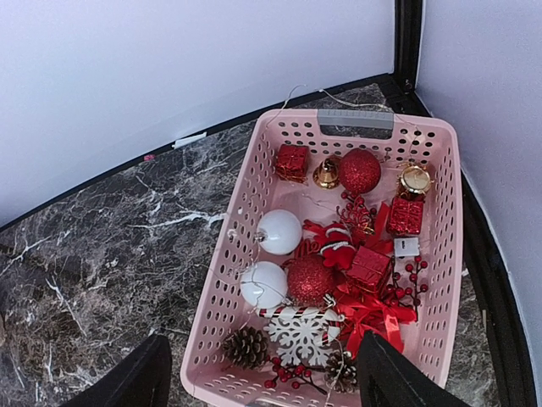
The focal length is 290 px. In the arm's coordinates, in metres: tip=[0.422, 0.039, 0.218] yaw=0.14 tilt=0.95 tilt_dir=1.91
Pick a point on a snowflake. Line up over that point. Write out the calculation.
Snowflake: at (298, 334)
Going straight down, the gripper lands at: (317, 344)
Gap right in the image ~ -0.021 m
Gap up in the image ~ 0.012 m
Image right, in the arm's axes = (cos(yaw), sin(yaw)) = (cos(0.14), sin(0.14)) = (0.990, 0.140)
Image up, in the arm's axes = (-sin(yaw), cos(yaw)) = (-0.140, 0.990)
Move = gap right * image right + gap up * image up = -0.021 * (0.990, 0.140) + 0.012 * (-0.140, 0.990) = (-0.022, 0.009) m
New position = tip + move = (0.422, 0.039) + (-0.022, 0.009) = (0.400, 0.048) m
Length of the move = sqrt((-0.022)**2 + 0.009**2) = 0.024 m
Already lined up (within 0.02 m)? 0.024 >= 0.02, so no
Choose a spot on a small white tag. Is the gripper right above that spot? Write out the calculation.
Small white tag: at (407, 246)
Going straight down, the gripper lands at: (317, 344)
Gap right in the image ~ 0.100 m
Gap up in the image ~ 0.089 m
Image right, in the arm's axes = (cos(yaw), sin(yaw)) = (cos(0.14), sin(0.14)) = (0.990, 0.140)
Image up, in the arm's axes = (-sin(yaw), cos(yaw)) = (-0.140, 0.990)
Move = gap right * image right + gap up * image up = 0.100 * (0.990, 0.140) + 0.089 * (-0.140, 0.990) = (0.087, 0.102) m
New position = tip + move = (0.422, 0.039) + (0.087, 0.102) = (0.509, 0.141) m
Length of the move = sqrt(0.087**2 + 0.102**2) = 0.134 m
Lined up (within 0.02 m)? 0.134 >= 0.02, so no
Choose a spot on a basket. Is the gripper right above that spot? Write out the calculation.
Basket: at (420, 139)
Going straight down, the gripper lands at: (317, 344)
Gap right in the image ~ 0.130 m
Gap up in the image ~ 0.186 m
Image right, in the arm's axes = (cos(yaw), sin(yaw)) = (cos(0.14), sin(0.14)) = (0.990, 0.140)
Image up, in the arm's axes = (-sin(yaw), cos(yaw)) = (-0.140, 0.990)
Move = gap right * image right + gap up * image up = 0.130 * (0.990, 0.140) + 0.186 * (-0.140, 0.990) = (0.103, 0.202) m
New position = tip + move = (0.422, 0.039) + (0.103, 0.202) = (0.525, 0.241) m
Length of the move = sqrt(0.103**2 + 0.202**2) = 0.227 m
Lined up (within 0.02 m)? 0.227 >= 0.02, so no
